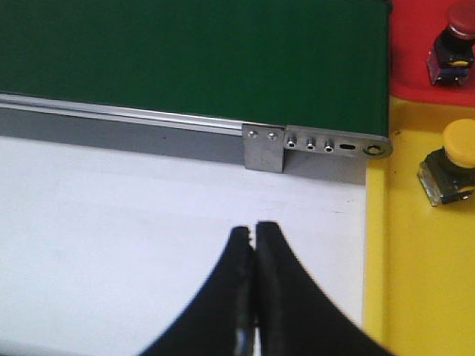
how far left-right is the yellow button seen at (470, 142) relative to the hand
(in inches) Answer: 5.8 inches to the right
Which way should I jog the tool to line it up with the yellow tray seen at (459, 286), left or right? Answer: right
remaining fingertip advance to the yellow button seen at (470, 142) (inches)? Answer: approx. 8.1 inches
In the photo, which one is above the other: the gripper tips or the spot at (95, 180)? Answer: the spot at (95, 180)
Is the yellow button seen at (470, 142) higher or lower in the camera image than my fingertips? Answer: higher
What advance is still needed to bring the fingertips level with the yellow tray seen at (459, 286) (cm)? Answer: approx. 18.8 centimeters
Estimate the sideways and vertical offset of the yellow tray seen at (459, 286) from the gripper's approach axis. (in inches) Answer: 5.9 inches to the right; 6.1 inches down
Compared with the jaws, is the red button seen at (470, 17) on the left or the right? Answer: right
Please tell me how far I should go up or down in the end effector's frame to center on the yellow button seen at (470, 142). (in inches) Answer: 1.9 inches down
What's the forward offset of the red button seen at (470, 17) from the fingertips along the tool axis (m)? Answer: approx. 0.303 meters
